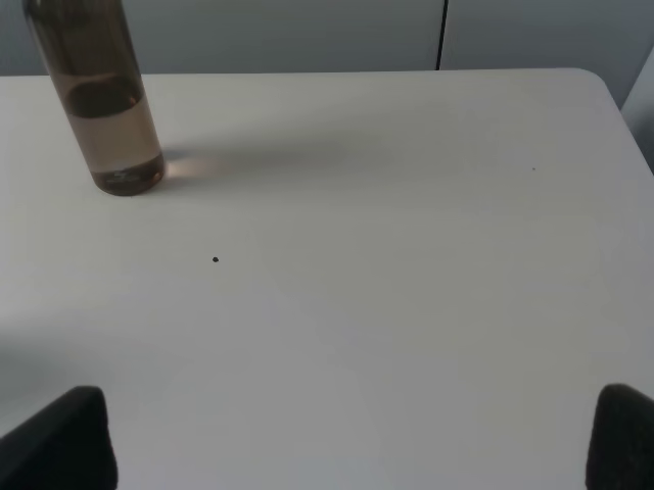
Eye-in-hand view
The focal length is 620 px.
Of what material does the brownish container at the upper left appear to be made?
Translucent brown plastic or glass

How far is pixel (247, 170) from me, looking through this camera? In centimeters, please. Number only.
56.7

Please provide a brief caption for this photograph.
Brown container on a nearly empty table

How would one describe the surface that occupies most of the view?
It is a smooth, plain white tabletop with a rounded corner and a small dark speck on it.

